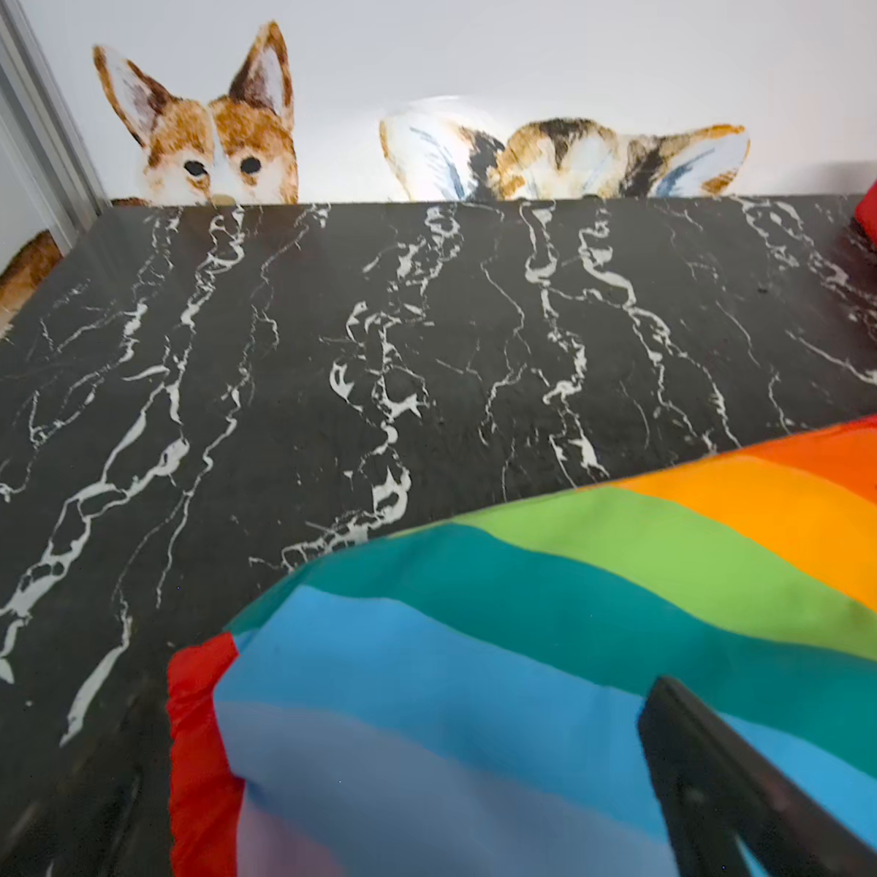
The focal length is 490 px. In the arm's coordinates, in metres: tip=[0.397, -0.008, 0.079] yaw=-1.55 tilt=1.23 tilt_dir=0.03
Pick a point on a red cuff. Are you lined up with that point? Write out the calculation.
Red cuff: pixel (191, 758)
Where the gripper would land, going straight down: (417, 785)
Offset right in the picture ≈ -0.059 m
Offset up in the picture ≈ 0.001 m
Picture right, in the arm's axes = (cos(yaw), sin(yaw)) = (cos(-1.55), sin(-1.55)) = (0.021, -1.000)
Picture up, in the arm's axes = (-sin(yaw), cos(yaw)) = (1.000, 0.021)
Move = offset right × picture right + offset up × picture up = -0.059 × (0.021, -1.000) + 0.001 × (1.000, 0.021) = (0.000, 0.059) m
Goal = tip + move = (0.397, -0.008) + (0.000, 0.059) = (0.397, 0.051) m
Distance to move = √(0.000² + 0.059²) = 0.059 m
Lined up (within 0.02 m)? 0.059 ≥ 0.02, so no
